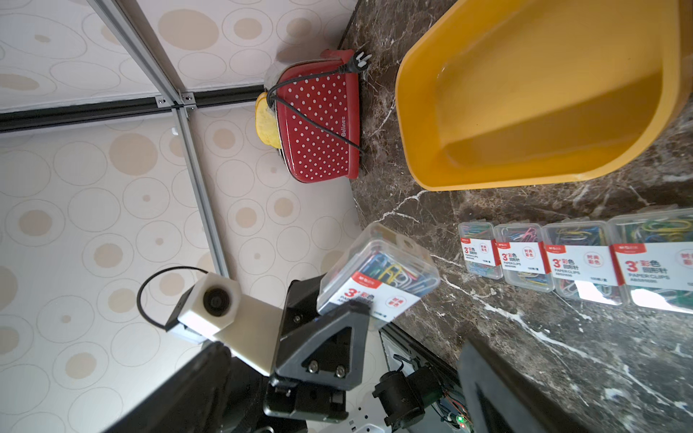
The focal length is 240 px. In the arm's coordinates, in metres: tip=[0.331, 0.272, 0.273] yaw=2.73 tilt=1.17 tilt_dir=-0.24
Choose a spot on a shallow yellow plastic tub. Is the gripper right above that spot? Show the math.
Shallow yellow plastic tub: at (540, 89)
Going straight down, the gripper lands at: (671, 204)
Error right in the picture ≈ -0.119 m
Error up in the picture ≈ 0.053 m
Picture right, in the arm's axes = (cos(yaw), sin(yaw)) = (cos(2.73), sin(2.73)) = (-0.916, 0.400)
Picture up, in the arm's axes = (-sin(yaw), cos(yaw)) = (-0.400, -0.916)
Move = error right × picture right + error up × picture up = -0.119 × (-0.916, 0.400) + 0.053 × (-0.400, -0.916) = (0.088, -0.096) m
New position = tip + move = (0.331, 0.272) + (0.088, -0.096) = (0.419, 0.176) m
Length of the move = √(0.088² + (-0.096)²) = 0.130 m
Lined up (within 0.02 m)? 0.130 ≥ 0.02, so no
